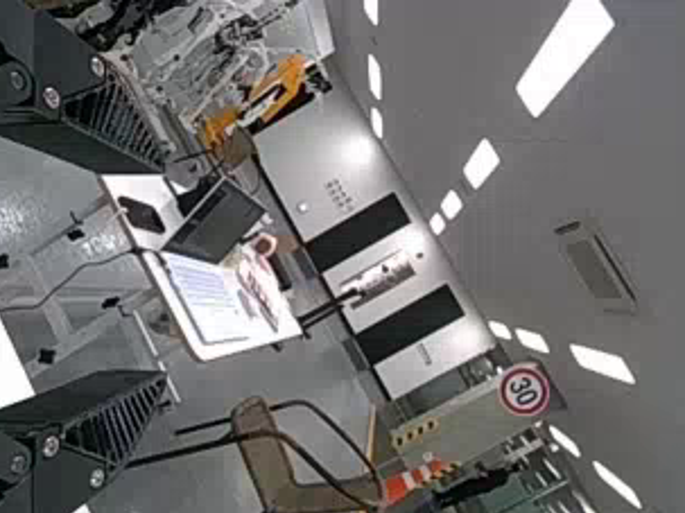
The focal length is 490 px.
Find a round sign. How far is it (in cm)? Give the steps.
Pixel: (525, 387)
Edges: (500, 390), (548, 390)
Span in pixels = 548 - 500 = 48 px
Real span ≈ 43.8 cm
Depth = focal length * real span / span in pixels = 490 * 43.8 / 48 = 447.1 cm
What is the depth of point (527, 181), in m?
4.429
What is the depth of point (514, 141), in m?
4.263
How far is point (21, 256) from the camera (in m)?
1.206
